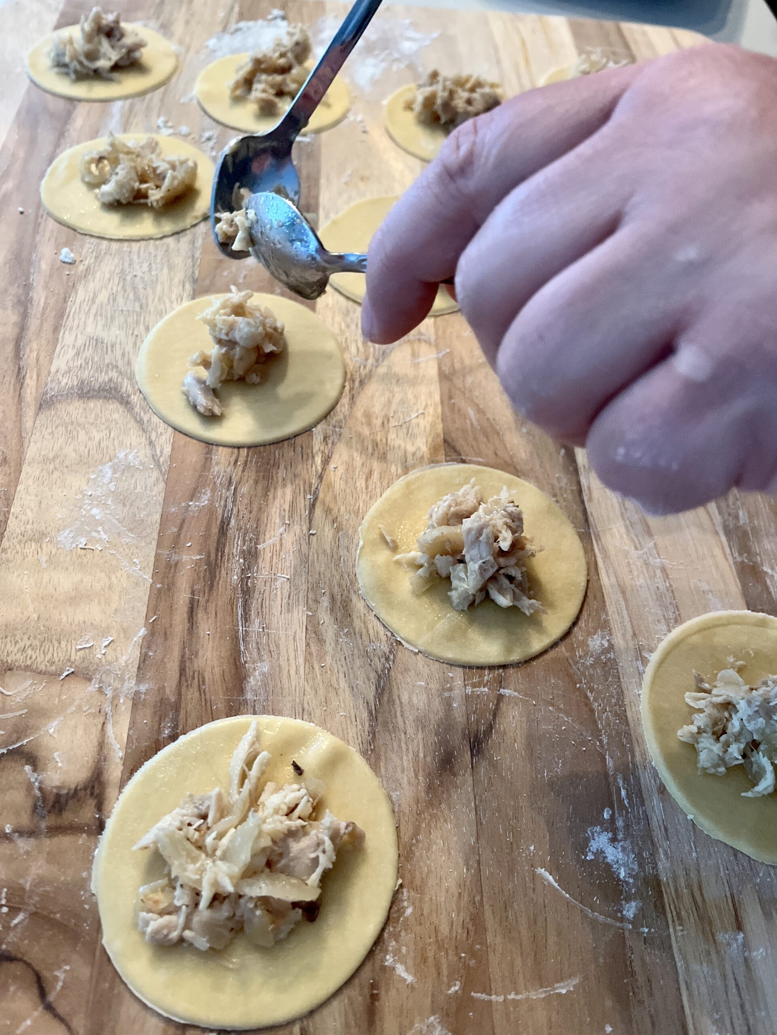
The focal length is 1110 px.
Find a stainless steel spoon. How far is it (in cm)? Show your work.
Location: (295, 248)
Edges: (246, 210), (451, 283)
Size in pixels = sqrt((451 - 246)^2 + (283 - 210)^2) = 218 px
True size ≈ 7.1 cm
Depth = focal length * true size / size in pixels = 1110 * 7.1 / 218 = 36.2 cm
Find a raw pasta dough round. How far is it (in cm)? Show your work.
Location: (485, 617)
Edges: (361, 538), (580, 605)
Size in pixels = sqrt((580 - 361)^2 + (605 - 538)^2) = 229 px
True size ≈ 7.2 cm
Depth = focal length * true size / size in pixels = 1110 * 7.2 / 229 = 34.9 cm
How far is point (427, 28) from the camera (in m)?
0.54
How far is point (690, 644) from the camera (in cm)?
34.5
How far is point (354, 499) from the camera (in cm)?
36.6
